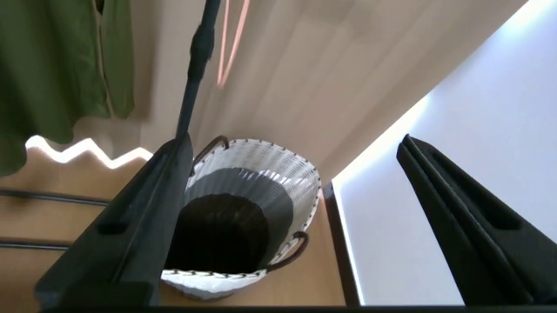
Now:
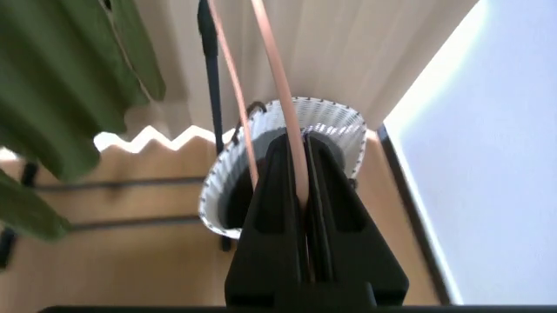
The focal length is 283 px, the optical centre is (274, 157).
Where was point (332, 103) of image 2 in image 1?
[293, 154]
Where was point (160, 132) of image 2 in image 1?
[100, 147]
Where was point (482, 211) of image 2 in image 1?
[410, 281]
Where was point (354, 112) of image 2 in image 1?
[311, 167]
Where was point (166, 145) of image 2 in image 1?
[103, 162]
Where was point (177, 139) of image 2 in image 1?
[120, 158]
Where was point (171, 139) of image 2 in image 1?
[111, 157]
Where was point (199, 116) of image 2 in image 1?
[149, 139]
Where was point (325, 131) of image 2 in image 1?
[280, 180]
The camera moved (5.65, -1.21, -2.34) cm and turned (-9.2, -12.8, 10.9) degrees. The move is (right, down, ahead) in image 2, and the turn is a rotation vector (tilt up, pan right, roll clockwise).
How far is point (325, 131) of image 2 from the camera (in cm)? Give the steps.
In image 1: (280, 180)
Lens distortion: small
Corrected for the turn = (280, 180) rotated by (9.2, 12.8, -10.9) degrees = (344, 127)
Shift in x = 344 − 325 = 19 px
Pixels from centre = 344 − 274 = 70 px
Depth = (focal length × move right − pixels from centre × move ahead) / shift = (283 × 5.65 − 70 × (-2.34)) / 19 = (1598.95 − (-163.8)) / 19 = 1762.75 / 19 = 92.8 cm
